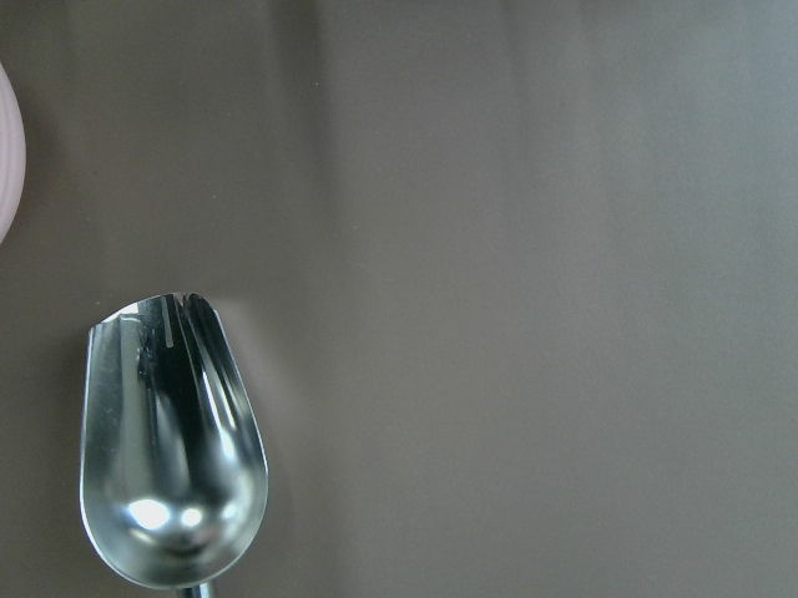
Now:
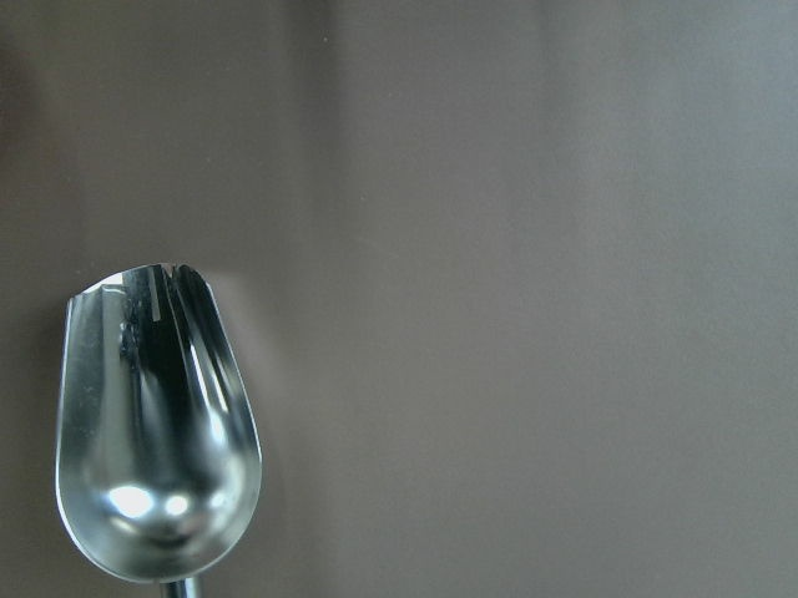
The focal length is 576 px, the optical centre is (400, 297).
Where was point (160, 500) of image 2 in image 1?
[176, 512]
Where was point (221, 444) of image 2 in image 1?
[231, 460]
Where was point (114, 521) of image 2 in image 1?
[133, 532]
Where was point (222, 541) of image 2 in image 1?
[233, 549]
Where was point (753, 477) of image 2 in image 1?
[739, 479]
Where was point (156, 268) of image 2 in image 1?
[168, 297]
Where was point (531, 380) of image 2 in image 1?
[520, 391]
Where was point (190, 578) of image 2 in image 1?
[204, 584]
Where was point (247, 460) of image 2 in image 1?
[255, 474]
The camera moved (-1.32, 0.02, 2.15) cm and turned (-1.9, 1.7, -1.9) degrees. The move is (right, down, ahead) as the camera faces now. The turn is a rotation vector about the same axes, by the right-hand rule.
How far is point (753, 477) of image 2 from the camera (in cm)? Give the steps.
Same point in image 1: (739, 479)
Lens distortion: small
With the camera's turn undone = (739, 479) rotated by (1.9, -1.7, 1.9) degrees = (707, 466)
Shift in x = 707 - 753 = -46 px
Pixels from centre = 707 - 400 = 307 px
Depth = (focal length * move right - pixels from centre * move ahead) / shift = (576 * (-1.32) - 307 * 2.15) / (-46) = (-760.32 - 660.05) / (-46) = -1420.37 / (-46) = 30.9 cm
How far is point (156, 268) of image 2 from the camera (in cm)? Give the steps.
Same point in image 1: (168, 297)
Lens distortion: small
With the camera's turn undone = (168, 297) rotated by (1.9, -1.7, 1.9) degrees = (148, 270)
Shift in x = 148 - 156 = -8 px, too small to triangulate
Depth by eye ≈ 28.8 cm
